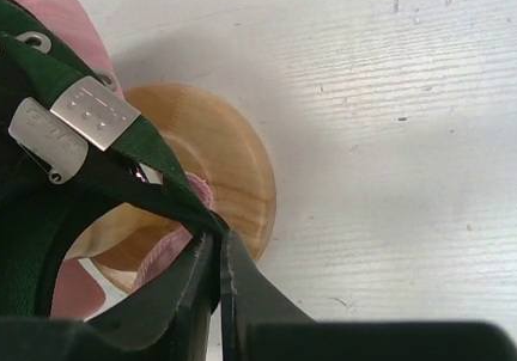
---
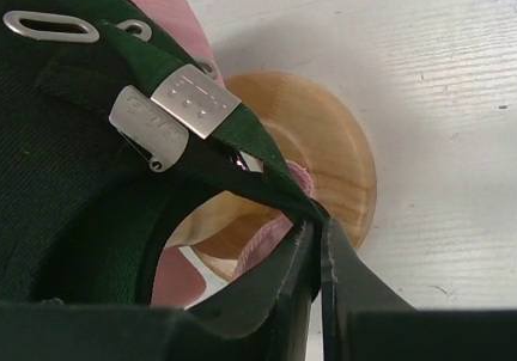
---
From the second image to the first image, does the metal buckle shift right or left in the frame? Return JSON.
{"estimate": "left"}
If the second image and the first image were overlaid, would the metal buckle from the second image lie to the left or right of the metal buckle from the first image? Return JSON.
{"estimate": "right"}
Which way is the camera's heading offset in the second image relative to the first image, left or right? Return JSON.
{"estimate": "left"}
